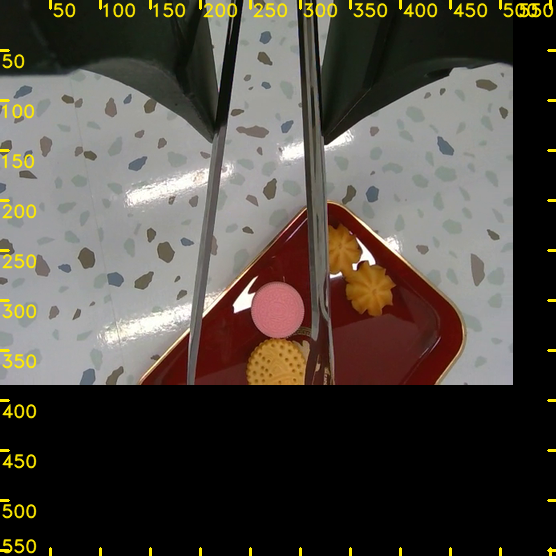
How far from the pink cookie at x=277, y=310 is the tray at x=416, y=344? 12.1 centimeters.
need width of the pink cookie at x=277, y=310 4.4 centimeters.
